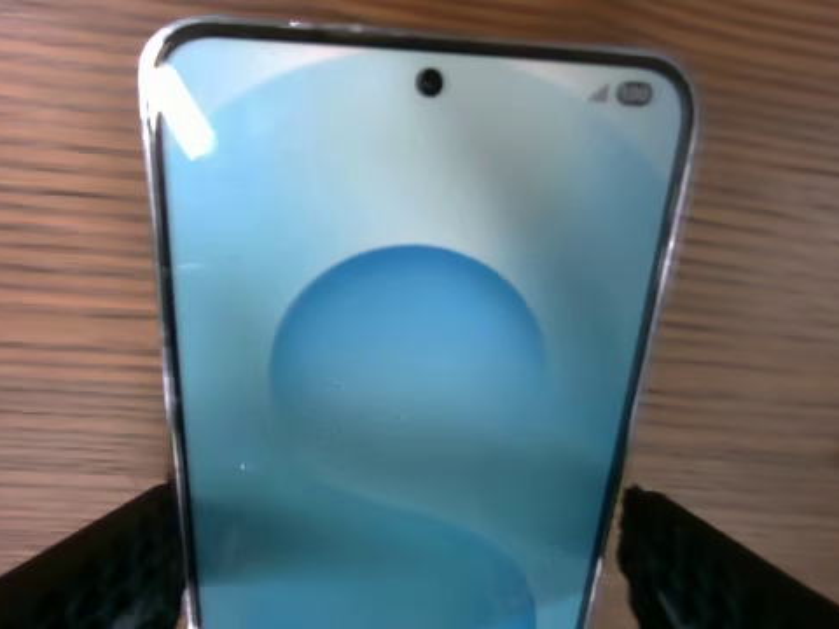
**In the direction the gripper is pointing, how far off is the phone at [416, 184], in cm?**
0.8 cm

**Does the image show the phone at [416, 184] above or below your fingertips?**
Above

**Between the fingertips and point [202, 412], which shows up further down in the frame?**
The fingertips

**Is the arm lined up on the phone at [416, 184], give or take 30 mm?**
No

